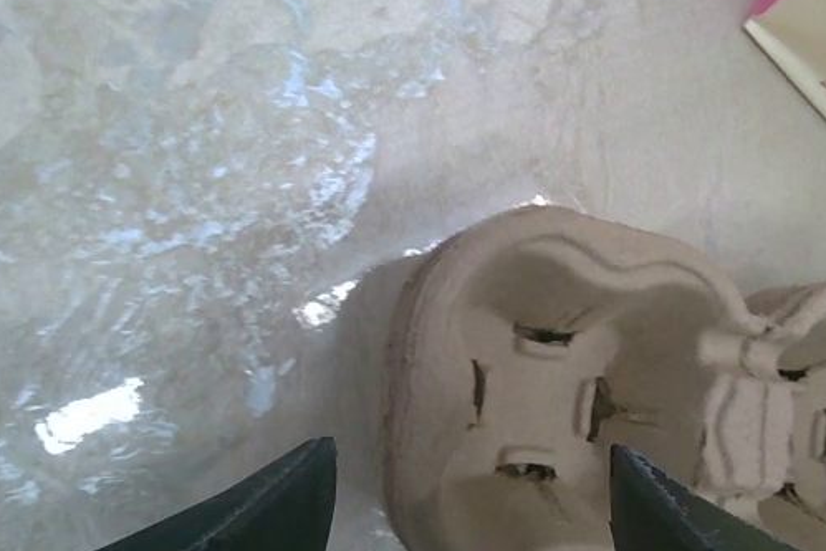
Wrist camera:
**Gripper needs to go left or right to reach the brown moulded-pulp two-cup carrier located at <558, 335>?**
Right.

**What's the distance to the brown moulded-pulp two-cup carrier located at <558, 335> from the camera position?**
21.4 centimetres.

